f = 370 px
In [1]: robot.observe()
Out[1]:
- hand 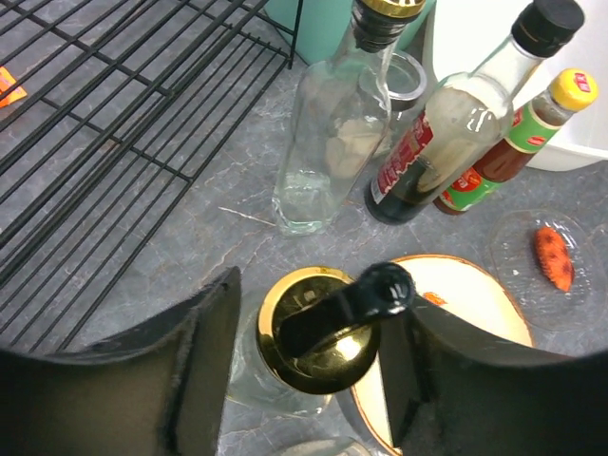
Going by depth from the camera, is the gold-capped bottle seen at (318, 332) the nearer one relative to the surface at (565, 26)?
Yes

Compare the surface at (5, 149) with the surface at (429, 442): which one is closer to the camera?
The surface at (429, 442)

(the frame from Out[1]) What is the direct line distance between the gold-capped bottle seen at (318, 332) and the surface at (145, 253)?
12.2 in

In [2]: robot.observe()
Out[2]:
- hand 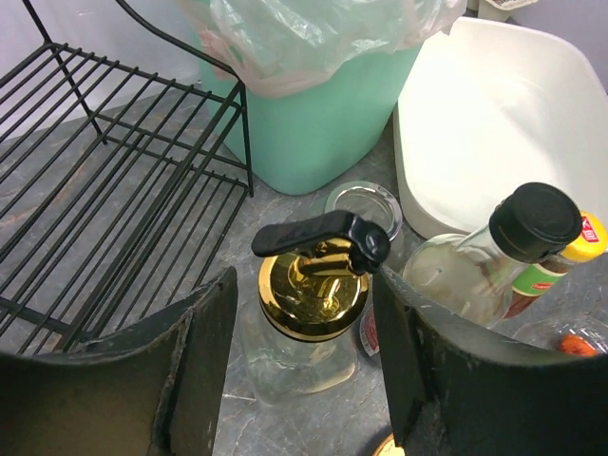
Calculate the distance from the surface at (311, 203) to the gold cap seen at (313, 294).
13.3 in

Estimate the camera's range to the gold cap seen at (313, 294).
4.3 in

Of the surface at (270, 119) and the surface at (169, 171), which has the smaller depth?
The surface at (270, 119)

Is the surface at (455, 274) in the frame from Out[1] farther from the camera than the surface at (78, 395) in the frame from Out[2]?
Yes

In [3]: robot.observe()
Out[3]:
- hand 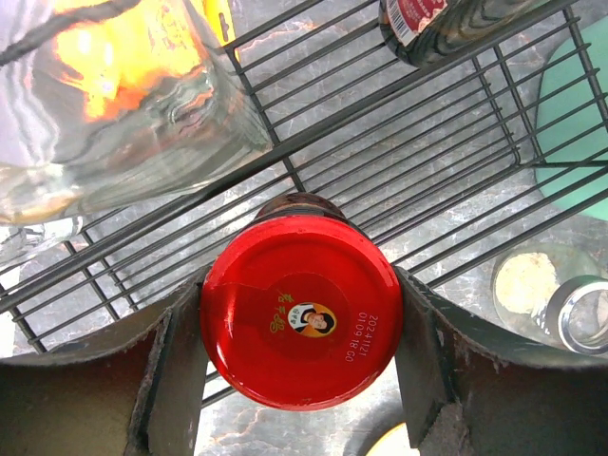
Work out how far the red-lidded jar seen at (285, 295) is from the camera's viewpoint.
4.5 in

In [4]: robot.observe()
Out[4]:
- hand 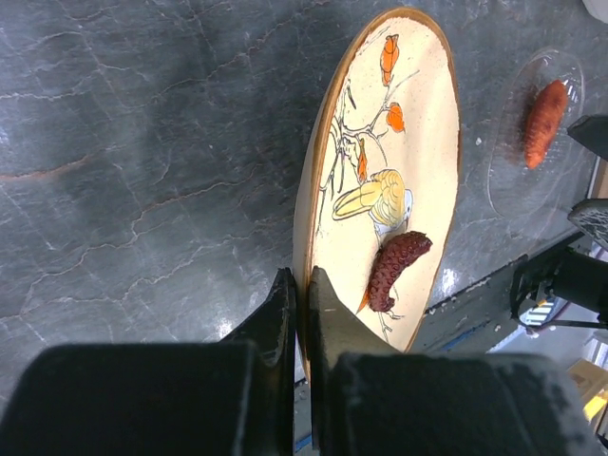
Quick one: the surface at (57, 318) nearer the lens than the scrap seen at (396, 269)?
Yes

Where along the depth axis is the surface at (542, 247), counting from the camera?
18.2 in

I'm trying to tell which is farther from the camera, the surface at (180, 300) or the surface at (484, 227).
The surface at (484, 227)

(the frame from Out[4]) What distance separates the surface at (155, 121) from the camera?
6.5 in

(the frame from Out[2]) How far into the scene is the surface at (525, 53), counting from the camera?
21.6 in

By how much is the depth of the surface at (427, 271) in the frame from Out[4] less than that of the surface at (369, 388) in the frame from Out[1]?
2.4 in

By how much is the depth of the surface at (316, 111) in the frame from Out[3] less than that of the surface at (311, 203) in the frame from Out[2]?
2.7 in

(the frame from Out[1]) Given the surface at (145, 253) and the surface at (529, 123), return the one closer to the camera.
The surface at (529, 123)

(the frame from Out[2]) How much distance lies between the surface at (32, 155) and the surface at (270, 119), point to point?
12.3 in

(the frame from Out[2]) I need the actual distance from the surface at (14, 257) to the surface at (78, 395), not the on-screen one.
16.6 in

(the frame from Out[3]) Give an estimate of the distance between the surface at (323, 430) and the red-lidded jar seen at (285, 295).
15.2 in

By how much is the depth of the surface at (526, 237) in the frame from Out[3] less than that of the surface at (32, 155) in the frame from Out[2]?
7.8 in

